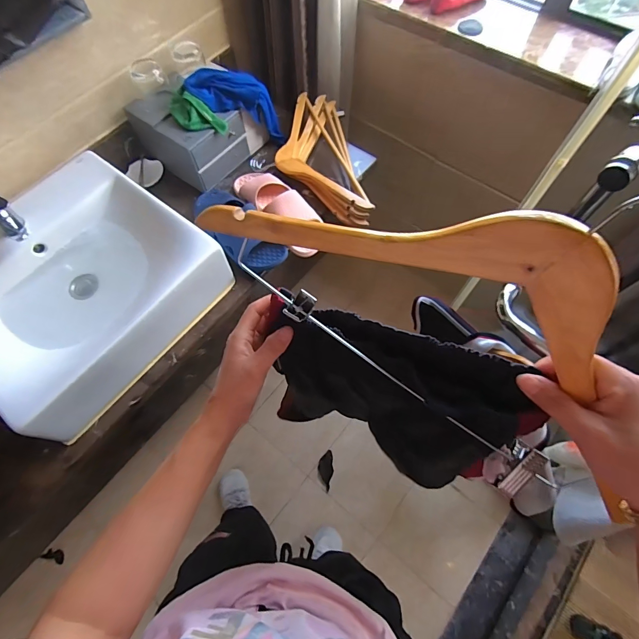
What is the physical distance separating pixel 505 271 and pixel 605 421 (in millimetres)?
118

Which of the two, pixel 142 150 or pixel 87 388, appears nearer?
pixel 87 388

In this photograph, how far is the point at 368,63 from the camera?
1.01 metres

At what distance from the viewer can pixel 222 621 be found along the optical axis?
0.27 m

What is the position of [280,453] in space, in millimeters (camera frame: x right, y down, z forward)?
(-139, 476, 1264)

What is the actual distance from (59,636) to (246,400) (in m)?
0.22

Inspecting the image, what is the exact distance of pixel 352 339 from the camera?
33.0 cm

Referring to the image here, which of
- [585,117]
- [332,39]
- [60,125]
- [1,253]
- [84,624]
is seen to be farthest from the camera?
[332,39]

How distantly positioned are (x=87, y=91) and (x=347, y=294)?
1.14 m

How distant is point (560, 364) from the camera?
24.2cm

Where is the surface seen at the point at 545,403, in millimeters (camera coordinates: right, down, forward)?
(156, 59, 255)

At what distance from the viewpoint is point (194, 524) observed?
1104 millimetres

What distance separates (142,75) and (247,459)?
3.723 feet

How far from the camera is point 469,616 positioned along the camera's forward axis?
3.549 feet

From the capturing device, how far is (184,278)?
26.63 inches

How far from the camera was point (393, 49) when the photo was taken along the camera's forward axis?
3.115 ft

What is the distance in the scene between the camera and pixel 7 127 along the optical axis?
711 millimetres

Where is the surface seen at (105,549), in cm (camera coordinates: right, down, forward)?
(-17.9, 19.2, 28.9)

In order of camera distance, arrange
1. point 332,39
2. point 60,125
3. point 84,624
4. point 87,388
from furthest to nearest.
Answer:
1. point 332,39
2. point 60,125
3. point 87,388
4. point 84,624

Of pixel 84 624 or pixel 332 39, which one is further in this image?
pixel 332 39

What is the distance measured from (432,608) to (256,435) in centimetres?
77.0

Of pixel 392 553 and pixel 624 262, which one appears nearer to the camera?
pixel 624 262

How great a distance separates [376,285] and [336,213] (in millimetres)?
754
